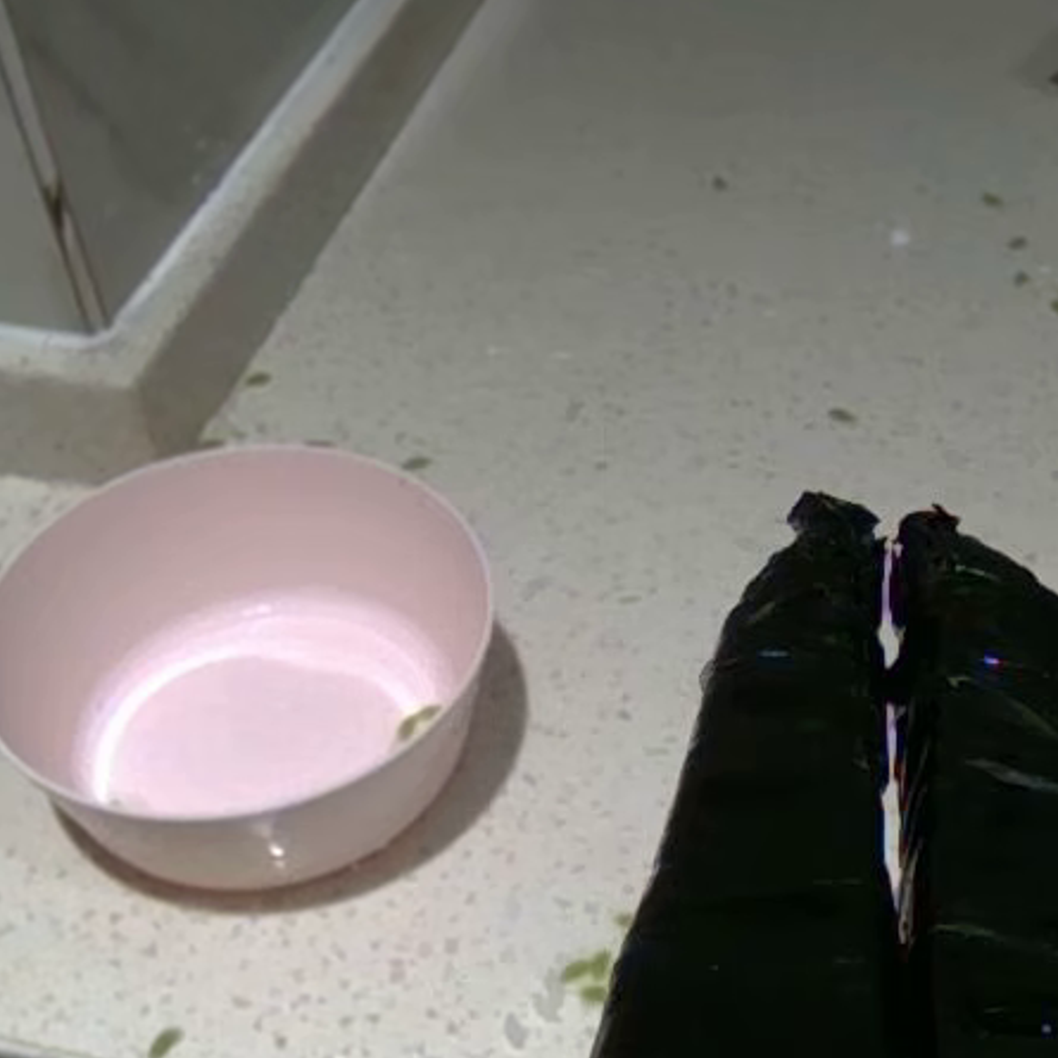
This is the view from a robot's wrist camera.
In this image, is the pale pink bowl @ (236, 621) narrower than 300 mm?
Yes.
